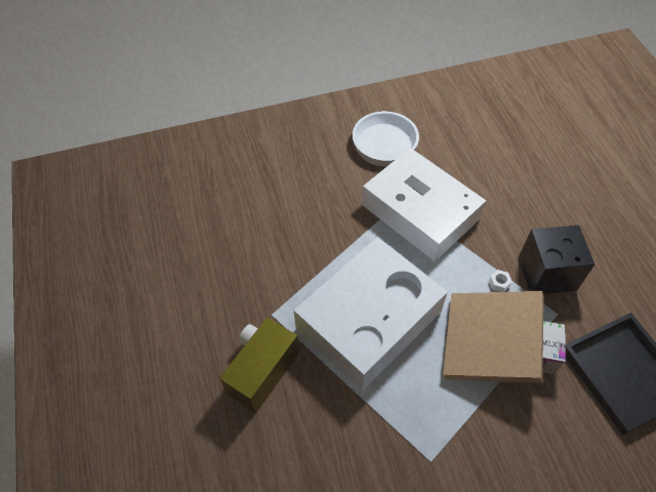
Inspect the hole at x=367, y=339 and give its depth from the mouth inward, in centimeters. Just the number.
0.6
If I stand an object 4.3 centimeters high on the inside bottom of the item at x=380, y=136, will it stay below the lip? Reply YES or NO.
NO
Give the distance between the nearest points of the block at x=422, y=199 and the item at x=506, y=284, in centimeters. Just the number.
7.5
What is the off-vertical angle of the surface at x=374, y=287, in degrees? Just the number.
90
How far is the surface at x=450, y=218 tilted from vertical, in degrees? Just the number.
90
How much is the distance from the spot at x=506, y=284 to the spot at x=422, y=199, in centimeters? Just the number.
16.9
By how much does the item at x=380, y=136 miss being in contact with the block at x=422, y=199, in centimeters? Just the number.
0.7
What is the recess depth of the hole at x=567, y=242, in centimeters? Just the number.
0.3
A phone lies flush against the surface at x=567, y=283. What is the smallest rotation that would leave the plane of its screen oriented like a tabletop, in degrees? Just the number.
90
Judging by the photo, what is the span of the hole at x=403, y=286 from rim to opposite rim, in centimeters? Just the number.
4.8
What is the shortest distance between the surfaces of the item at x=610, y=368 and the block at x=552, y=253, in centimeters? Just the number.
6.2
